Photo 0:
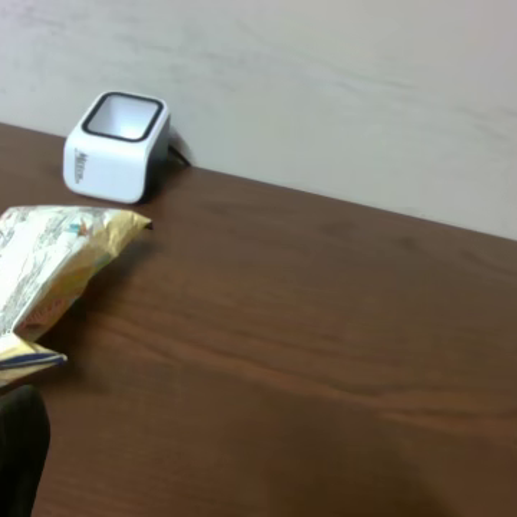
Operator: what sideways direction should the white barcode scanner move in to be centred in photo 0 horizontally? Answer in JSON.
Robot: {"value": "right"}
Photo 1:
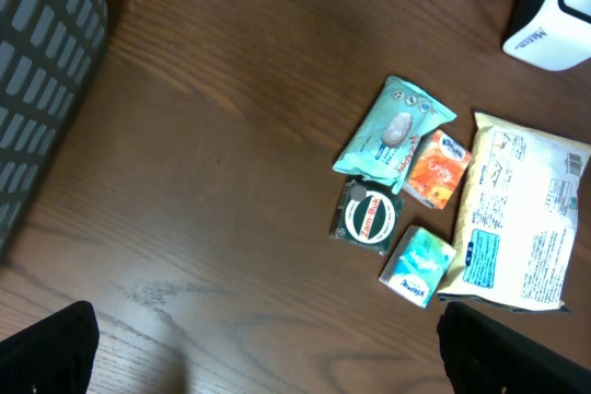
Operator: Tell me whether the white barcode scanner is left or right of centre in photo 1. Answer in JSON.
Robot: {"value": "right"}
